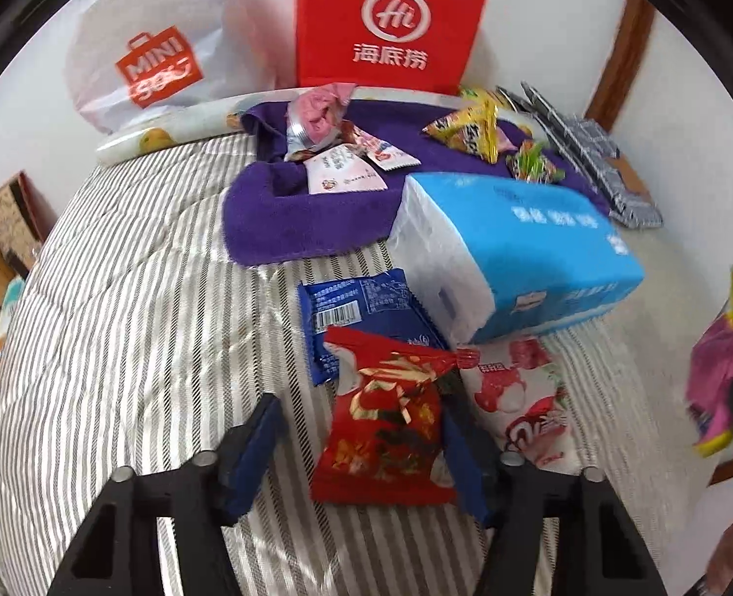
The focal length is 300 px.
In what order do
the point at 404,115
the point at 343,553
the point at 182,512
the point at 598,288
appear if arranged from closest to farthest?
the point at 182,512, the point at 343,553, the point at 598,288, the point at 404,115

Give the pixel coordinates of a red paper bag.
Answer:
(387, 31)

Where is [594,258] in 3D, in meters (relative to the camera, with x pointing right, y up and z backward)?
(0.120, 0.024, -0.125)

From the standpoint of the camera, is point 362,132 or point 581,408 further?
point 362,132

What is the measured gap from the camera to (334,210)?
0.517 feet

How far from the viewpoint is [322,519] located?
93 mm

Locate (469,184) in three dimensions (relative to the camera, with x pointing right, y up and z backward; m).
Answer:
(0.052, 0.058, -0.139)

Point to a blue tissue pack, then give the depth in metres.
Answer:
(519, 247), 0.115 metres

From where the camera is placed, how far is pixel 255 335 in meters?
0.141

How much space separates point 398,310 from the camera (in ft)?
0.449

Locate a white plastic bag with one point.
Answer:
(157, 70)

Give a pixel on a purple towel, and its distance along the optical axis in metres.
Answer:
(284, 216), 0.152 metres

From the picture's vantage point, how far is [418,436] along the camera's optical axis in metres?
0.095

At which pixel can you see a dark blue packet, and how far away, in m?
[363, 319], 0.134 m

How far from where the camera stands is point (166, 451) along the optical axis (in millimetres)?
98

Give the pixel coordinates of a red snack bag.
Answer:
(387, 422)

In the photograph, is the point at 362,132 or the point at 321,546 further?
the point at 362,132

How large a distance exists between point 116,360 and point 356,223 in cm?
15.6

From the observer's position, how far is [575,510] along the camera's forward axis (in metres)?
0.050

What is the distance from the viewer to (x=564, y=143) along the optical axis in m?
0.354

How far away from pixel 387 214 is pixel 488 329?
90mm

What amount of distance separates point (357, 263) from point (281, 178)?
0.081 metres

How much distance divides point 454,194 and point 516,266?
0.047 m
